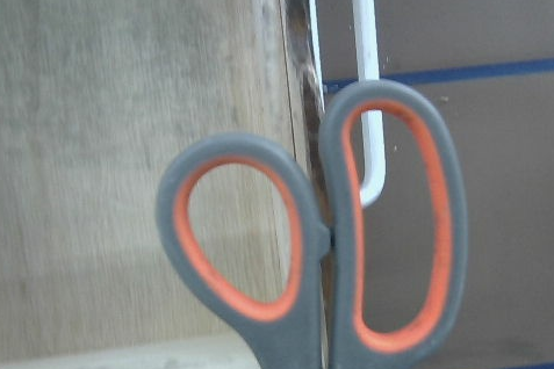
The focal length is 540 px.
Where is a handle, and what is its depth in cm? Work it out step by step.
Pixel: (360, 351)
Edge pixels: (336, 279), (464, 275)
Size in pixels = √((464 − 336)² + (279 − 275)²) = 128 px
Actual size ≈ 3.5 cm
Depth = focal length × actual size ÷ size in pixels = 540 × 3.5 ÷ 128 = 14.8 cm
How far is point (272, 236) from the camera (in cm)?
30.3
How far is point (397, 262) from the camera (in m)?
0.430
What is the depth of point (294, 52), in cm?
24.1
